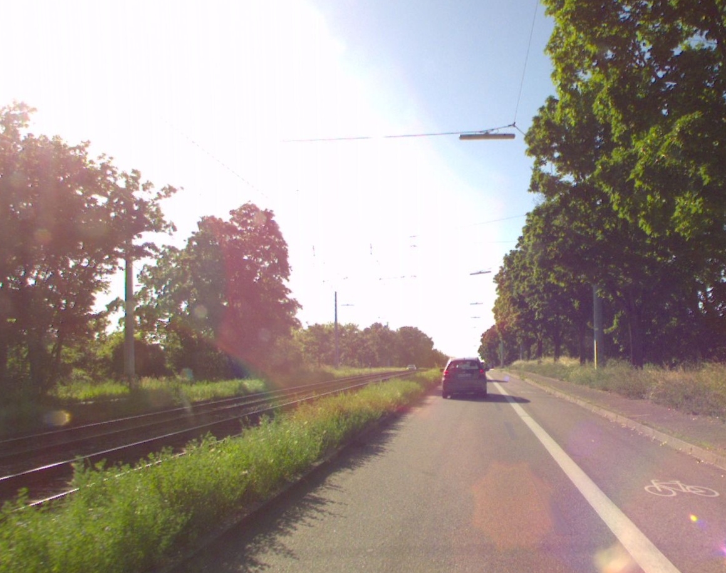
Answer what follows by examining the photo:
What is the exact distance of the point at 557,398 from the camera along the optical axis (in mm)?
20643

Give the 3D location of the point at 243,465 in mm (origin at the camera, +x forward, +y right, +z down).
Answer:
(6232, -1152, 1782)

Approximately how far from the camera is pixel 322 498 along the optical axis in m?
6.65

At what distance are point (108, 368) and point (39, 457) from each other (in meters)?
41.7

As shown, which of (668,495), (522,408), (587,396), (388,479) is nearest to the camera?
(668,495)

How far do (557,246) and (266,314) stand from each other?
1215 inches

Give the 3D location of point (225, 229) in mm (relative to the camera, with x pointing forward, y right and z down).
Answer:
(46236, -9315, -3826)

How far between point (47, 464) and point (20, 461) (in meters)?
1.26

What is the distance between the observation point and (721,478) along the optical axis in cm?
670

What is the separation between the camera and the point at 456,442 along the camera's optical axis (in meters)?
10.3

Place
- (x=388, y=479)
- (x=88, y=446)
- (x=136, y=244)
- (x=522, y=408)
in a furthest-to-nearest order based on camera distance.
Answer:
(x=136, y=244)
(x=522, y=408)
(x=88, y=446)
(x=388, y=479)

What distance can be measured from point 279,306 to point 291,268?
10.4 feet

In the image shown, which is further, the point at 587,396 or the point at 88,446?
the point at 587,396

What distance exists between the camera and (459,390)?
2093 centimetres

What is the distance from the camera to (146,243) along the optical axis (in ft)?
99.9

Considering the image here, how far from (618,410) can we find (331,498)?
10210 mm

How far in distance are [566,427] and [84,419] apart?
12.1 meters

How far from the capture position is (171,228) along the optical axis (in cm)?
3086

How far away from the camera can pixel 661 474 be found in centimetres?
707

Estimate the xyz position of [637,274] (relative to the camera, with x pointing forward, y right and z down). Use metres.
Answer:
(21.03, 10.09, -0.48)

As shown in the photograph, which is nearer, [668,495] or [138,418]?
[668,495]

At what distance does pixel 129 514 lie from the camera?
4176mm

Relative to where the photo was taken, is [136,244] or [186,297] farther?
[186,297]
